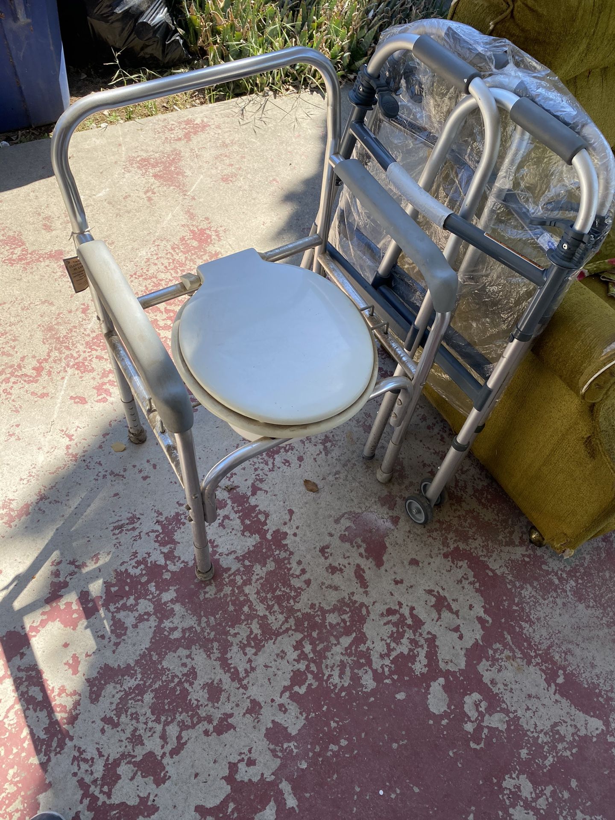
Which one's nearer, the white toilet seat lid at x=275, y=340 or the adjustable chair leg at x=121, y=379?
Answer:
The white toilet seat lid is the nearer one.
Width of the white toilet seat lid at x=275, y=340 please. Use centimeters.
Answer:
I'd estimate 36.1 cm.
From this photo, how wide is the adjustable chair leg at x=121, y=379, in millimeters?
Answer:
Best guess: 21 mm.
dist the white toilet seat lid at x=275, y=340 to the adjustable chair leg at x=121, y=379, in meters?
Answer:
Somewhere around 0.502 m.
